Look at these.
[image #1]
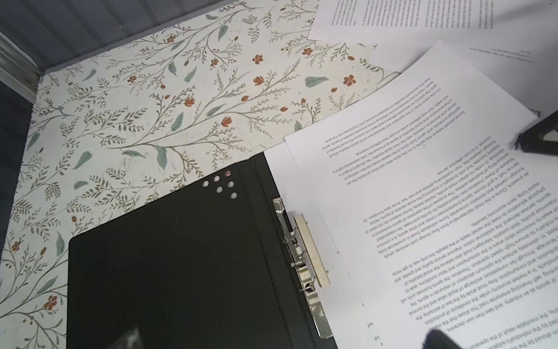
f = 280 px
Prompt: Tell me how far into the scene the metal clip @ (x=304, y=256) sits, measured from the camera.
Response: About 28.5 centimetres.

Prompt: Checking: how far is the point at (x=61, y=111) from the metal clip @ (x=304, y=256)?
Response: Looks like 46.4 centimetres.

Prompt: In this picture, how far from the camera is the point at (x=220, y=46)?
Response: Looks like 46.2 centimetres.

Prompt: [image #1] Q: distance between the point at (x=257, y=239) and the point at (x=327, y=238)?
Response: Around 7.5 centimetres.

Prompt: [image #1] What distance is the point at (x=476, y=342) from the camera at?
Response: I'd estimate 23.2 centimetres.

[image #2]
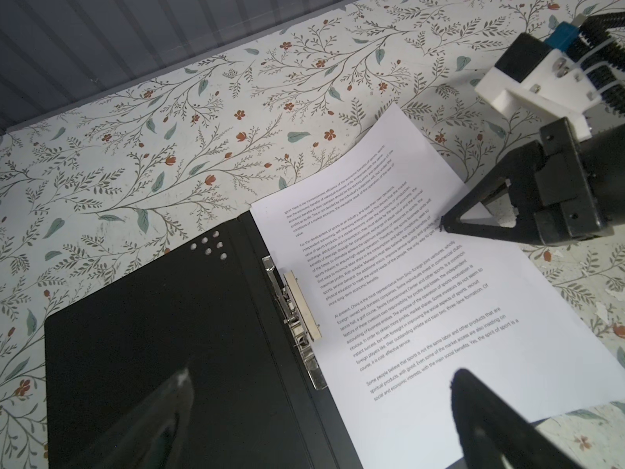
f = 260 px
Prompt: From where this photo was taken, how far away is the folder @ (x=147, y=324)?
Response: The depth is 29.7 centimetres.

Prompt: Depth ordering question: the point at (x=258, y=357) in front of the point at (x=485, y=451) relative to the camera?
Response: no

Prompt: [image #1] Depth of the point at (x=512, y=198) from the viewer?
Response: Approximately 27.4 centimetres.

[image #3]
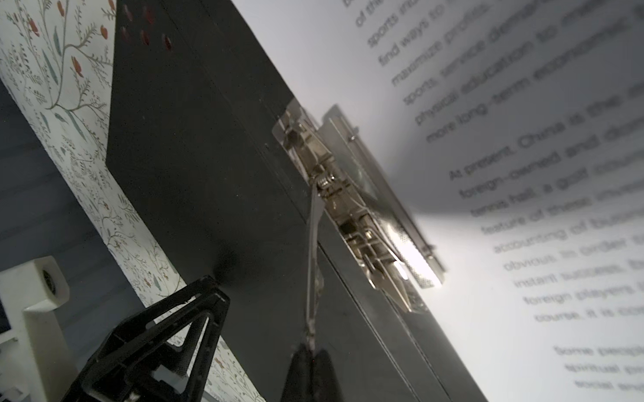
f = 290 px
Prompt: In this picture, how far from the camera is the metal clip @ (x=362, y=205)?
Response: Depth: 12.0 centimetres.

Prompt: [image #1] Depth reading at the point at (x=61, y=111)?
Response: Roughly 47.7 centimetres.

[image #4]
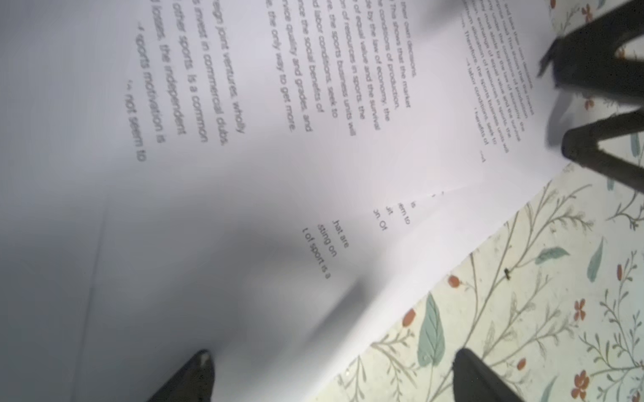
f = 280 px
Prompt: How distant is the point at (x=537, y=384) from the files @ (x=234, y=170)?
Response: Roughly 20.4 centimetres in a straight line.

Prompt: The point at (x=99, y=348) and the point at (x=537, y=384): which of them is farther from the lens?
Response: The point at (x=537, y=384) is the more distant one.

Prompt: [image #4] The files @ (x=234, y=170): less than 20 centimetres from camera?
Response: yes

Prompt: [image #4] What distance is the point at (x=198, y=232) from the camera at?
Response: It's about 9.9 centimetres away.

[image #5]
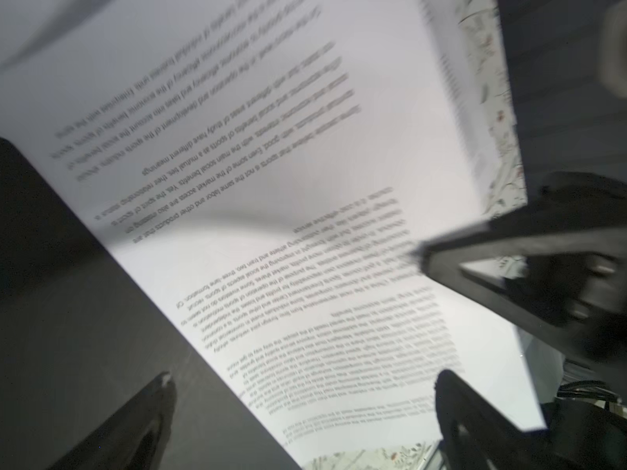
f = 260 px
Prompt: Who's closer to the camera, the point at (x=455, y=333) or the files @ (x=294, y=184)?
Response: The closer one is the files @ (x=294, y=184).

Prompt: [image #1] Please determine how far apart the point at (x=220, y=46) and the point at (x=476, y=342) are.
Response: Just about 47.1 centimetres.

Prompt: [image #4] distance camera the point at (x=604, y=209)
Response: Estimated at 19.2 centimetres.

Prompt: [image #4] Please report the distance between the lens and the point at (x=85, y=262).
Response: Maybe 8.7 centimetres.

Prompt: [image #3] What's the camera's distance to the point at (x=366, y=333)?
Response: Somewhere near 15.6 centimetres.

